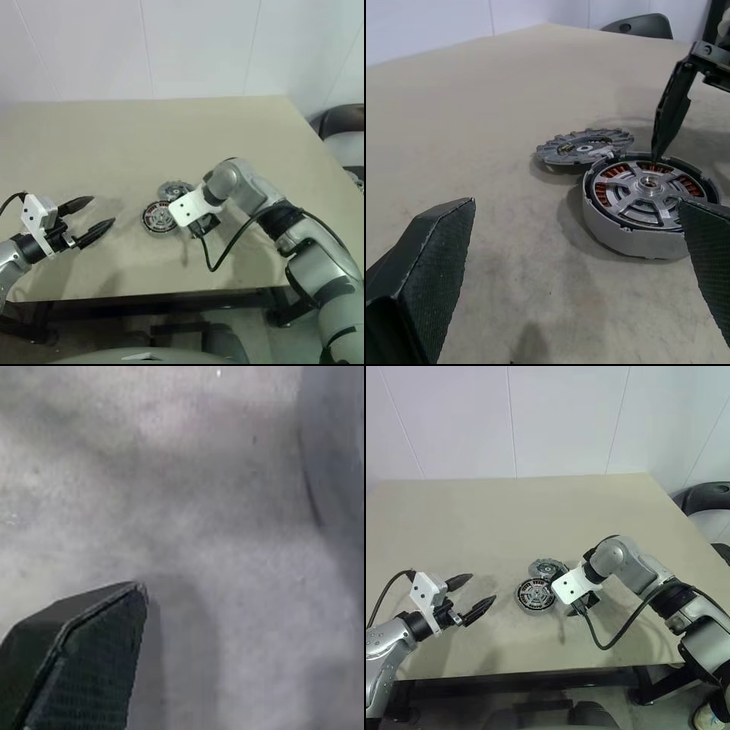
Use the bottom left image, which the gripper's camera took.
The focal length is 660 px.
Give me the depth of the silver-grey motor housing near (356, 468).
It's 0.101 meters away.
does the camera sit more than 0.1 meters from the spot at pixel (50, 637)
no
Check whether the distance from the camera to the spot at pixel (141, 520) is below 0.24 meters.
yes
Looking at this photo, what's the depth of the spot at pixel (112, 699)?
Depth: 0.091 meters.
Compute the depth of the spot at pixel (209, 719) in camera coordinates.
It's about 0.125 meters away.
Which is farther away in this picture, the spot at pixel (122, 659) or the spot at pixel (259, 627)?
That would be the spot at pixel (259, 627).
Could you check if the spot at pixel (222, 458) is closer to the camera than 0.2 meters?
yes
